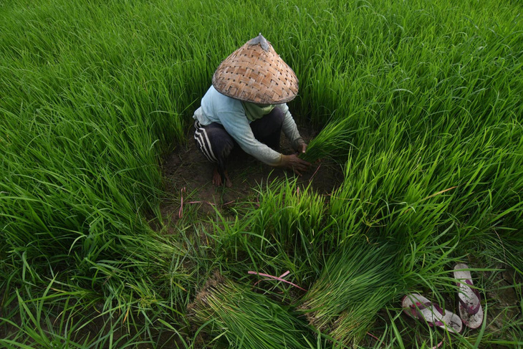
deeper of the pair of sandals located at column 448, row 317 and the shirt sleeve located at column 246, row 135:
shirt sleeve
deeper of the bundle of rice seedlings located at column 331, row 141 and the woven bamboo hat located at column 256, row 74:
bundle of rice seedlings
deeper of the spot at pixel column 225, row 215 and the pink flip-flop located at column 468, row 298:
spot at pixel column 225, row 215
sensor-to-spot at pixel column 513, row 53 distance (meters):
2.14
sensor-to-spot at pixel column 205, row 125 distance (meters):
1.88
